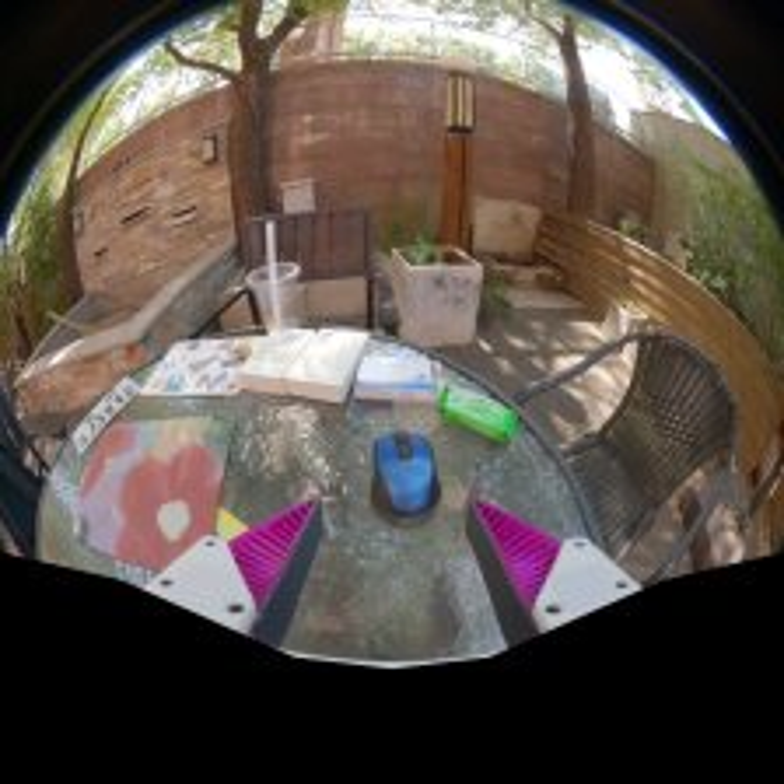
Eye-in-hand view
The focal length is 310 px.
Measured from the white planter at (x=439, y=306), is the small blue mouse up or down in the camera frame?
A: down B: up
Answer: A
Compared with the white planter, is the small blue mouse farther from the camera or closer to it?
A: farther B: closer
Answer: B
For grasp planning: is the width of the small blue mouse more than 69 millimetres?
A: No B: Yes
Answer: A
